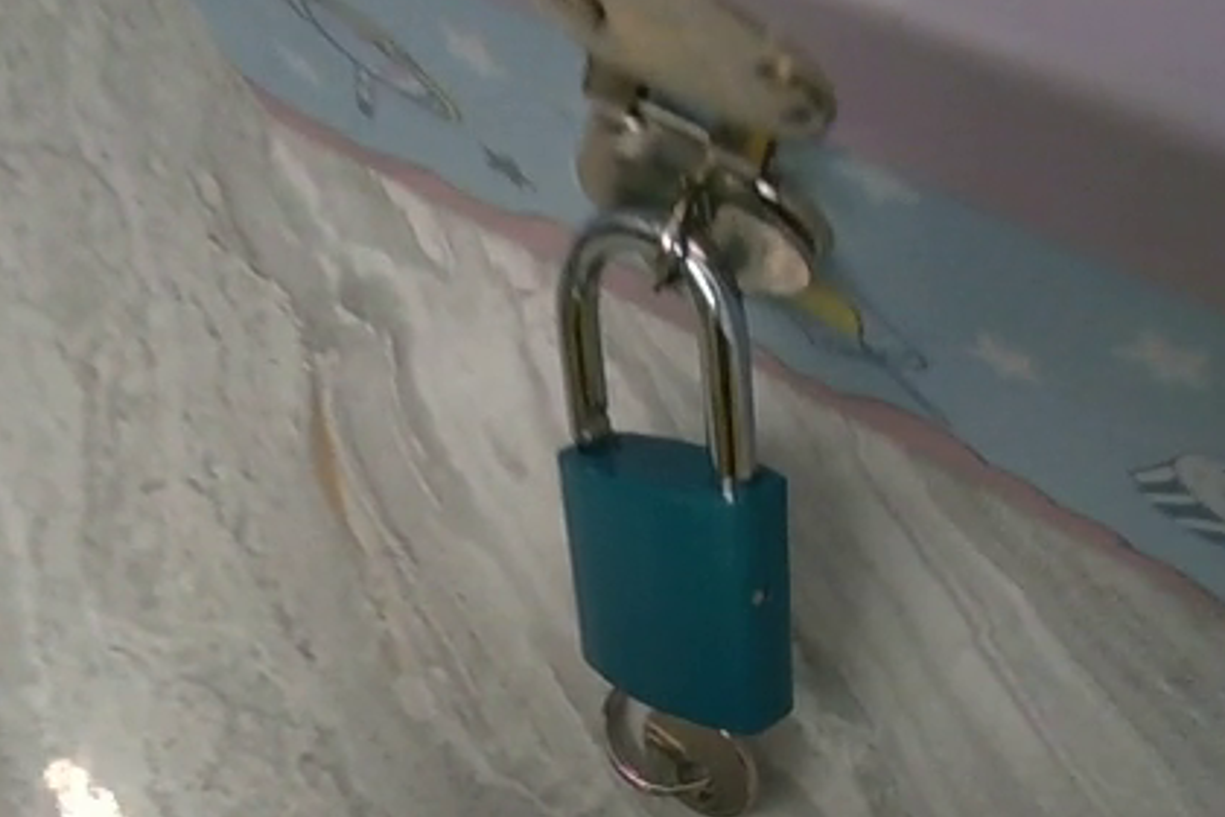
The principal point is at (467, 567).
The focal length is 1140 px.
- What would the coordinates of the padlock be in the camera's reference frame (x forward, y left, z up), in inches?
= [3.9, -0.7, 0.2]
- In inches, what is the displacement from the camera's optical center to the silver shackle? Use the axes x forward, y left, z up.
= [3.6, -0.6, 1.0]
